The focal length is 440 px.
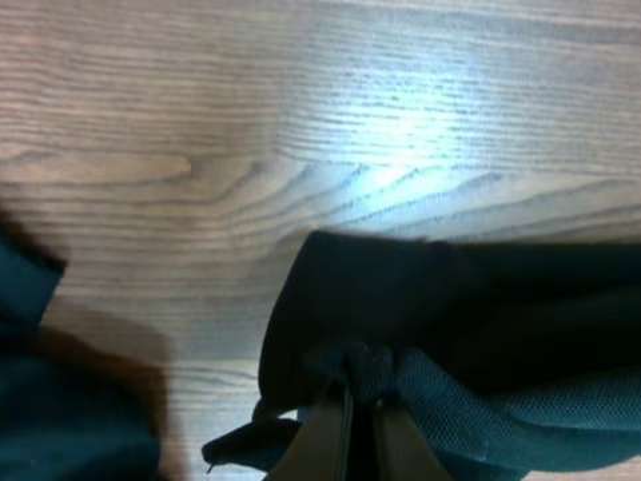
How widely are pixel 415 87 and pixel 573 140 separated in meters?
0.107

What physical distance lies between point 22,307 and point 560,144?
1.075ft

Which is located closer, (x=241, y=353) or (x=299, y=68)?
(x=299, y=68)

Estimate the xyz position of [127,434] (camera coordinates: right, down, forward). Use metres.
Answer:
(-0.102, 0.103, 0.240)

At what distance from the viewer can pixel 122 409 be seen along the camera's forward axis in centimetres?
23.9

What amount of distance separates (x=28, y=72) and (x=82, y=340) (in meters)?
0.151

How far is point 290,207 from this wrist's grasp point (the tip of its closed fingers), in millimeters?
177

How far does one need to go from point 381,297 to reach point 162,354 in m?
0.138

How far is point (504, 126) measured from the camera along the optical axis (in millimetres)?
256

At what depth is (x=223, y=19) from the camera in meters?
0.242

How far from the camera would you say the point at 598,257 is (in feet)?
0.878

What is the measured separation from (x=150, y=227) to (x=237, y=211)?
0.050m

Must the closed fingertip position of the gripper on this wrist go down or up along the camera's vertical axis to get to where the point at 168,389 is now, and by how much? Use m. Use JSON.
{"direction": "down", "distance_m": 0.058}

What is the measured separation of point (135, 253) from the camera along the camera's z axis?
0.263 meters

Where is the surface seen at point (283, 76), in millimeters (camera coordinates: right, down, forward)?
(-20, -92, 248)

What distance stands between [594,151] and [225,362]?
270 mm

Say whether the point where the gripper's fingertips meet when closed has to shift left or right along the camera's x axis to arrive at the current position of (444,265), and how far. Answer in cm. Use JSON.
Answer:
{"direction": "right", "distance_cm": 6.9}

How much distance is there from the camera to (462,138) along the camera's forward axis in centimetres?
25.7

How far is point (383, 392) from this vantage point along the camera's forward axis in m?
0.082

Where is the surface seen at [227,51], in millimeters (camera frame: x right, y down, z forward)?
(-51, -104, 245)

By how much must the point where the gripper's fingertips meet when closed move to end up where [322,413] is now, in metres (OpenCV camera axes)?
(-0.008, -0.005, -0.022)

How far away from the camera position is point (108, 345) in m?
0.272

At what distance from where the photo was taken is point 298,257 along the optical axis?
0.871 ft
